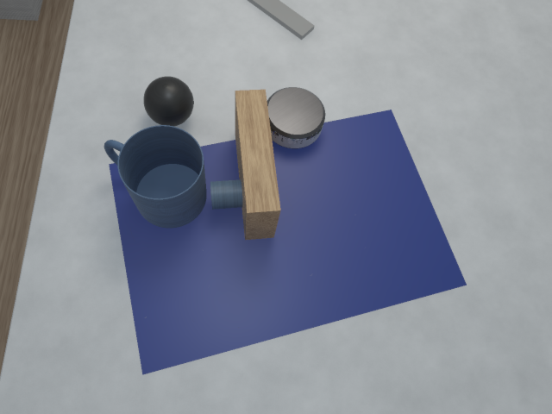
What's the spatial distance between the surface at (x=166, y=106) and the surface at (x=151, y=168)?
84 mm
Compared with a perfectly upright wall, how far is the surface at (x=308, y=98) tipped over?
89°
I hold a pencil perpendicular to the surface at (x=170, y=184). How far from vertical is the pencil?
0°
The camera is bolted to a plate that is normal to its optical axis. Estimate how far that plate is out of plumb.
67°
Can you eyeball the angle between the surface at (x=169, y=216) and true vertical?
1°
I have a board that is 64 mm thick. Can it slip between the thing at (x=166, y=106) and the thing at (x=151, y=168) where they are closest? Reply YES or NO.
NO
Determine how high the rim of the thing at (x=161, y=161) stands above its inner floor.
91 mm
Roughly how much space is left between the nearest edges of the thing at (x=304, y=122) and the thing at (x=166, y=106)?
97 mm
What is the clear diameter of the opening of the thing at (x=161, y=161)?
93 mm
